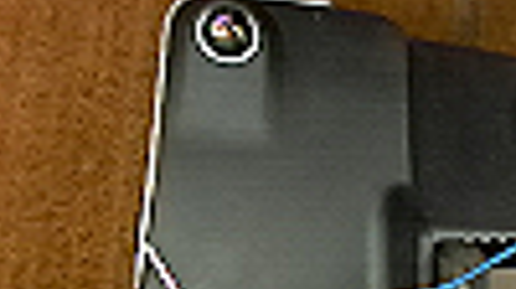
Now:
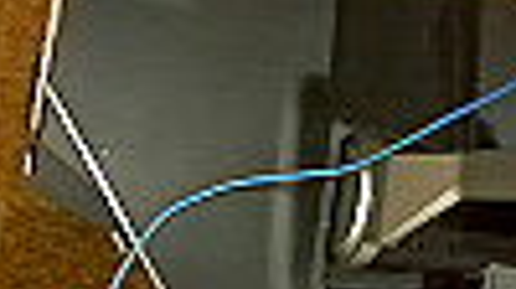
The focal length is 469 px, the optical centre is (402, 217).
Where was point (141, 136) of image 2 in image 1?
[233, 278]
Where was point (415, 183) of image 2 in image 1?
out of view
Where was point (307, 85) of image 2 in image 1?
[389, 196]
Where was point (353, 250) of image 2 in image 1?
out of view
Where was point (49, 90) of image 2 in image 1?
[148, 248]
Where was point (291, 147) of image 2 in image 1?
[380, 264]
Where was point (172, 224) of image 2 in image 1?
out of view
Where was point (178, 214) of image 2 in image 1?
out of view
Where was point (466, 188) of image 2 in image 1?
out of view
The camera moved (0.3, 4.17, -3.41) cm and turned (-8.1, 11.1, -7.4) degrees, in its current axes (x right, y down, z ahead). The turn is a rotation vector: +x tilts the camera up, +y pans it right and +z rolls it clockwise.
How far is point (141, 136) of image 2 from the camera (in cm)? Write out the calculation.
Match in image 1: (233, 278)
Lens distortion: small
Without the rotation = (233, 278) rotated by (8.1, -11.1, 7.4) degrees = (120, 183)
Shift in y = 183 − 136 = 47 px
Pixels from centre = 183 − 217 = -34 px
Depth = (focal length × move down − pixels from centre × move ahead) ÷ shift = (469 × 4.17 − (-34) × (-3.41)) ÷ 47 = (1955.73 − 115.94) ÷ 47 = 1839.79 ÷ 47 = 39.1 cm
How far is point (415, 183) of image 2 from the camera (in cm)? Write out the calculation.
Match in image 1: out of view, so can't triangulate
Depth by eye ≈ 35.0 cm
